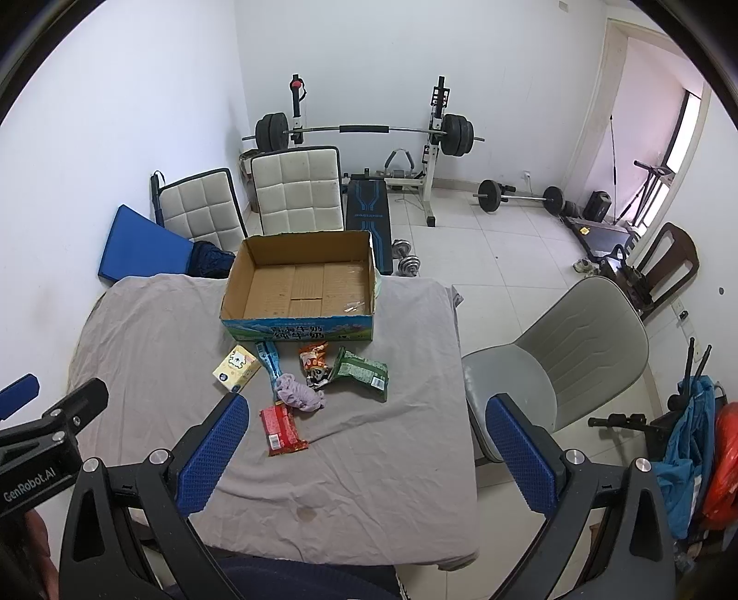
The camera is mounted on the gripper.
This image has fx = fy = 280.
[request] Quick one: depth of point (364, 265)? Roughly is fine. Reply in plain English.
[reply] 73 centimetres.
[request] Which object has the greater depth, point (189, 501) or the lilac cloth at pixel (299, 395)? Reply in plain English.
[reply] The lilac cloth at pixel (299, 395).
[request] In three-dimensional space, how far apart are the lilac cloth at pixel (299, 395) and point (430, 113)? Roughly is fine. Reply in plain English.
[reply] Close to 208 centimetres.
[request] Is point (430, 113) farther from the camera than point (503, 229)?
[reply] No.
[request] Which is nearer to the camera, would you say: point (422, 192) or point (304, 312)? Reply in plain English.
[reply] Closer: point (304, 312)
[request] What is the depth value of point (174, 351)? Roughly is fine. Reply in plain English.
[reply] 58 centimetres from the camera.
